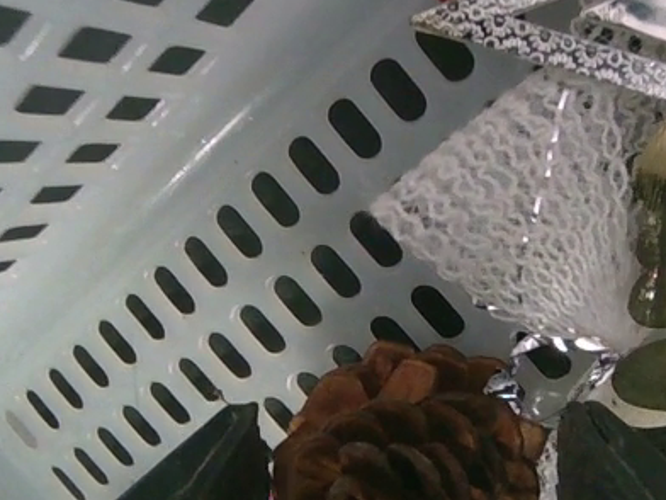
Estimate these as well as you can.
Using depth, how far is the point at (x=517, y=473) from the point at (x=615, y=68)? [centimeters]
=> 5.6 cm.
What's the range from the camera to the point at (x=237, y=354)? [centimeters]
=> 12.7 cm.
Estimate the distance between the camera and the point at (x=491, y=153). [centimeters]
=> 8.7 cm.
Which sits closer to the camera, the point at (x=270, y=75) or the point at (x=615, y=68), in this frame?
=> The point at (x=615, y=68).
Give me the depth of the point at (x=201, y=485). [centimeters]
=> 7.2 cm.
